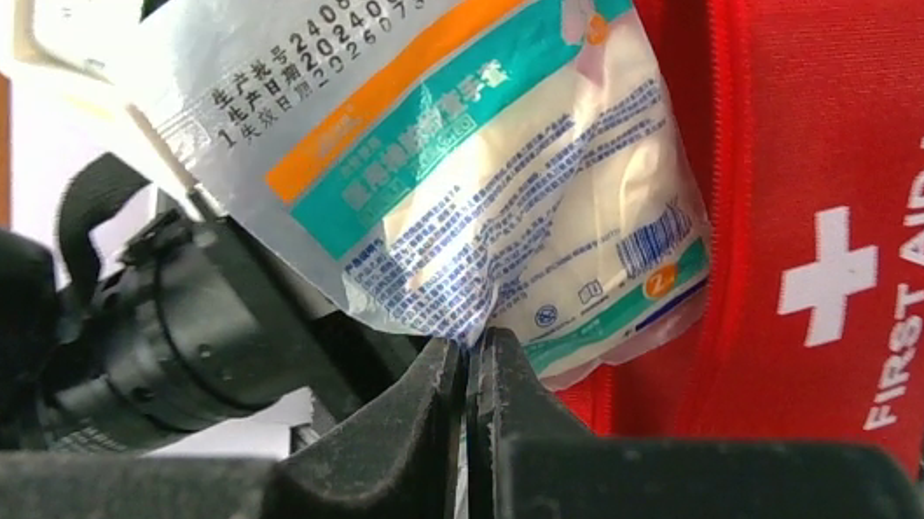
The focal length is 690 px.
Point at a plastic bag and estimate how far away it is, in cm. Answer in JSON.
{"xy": [407, 81], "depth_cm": 12.2}
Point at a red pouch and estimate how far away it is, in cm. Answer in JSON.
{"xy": [827, 32], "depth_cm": 14.8}
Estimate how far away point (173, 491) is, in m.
0.03
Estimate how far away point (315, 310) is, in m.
0.17
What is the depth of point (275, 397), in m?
0.20
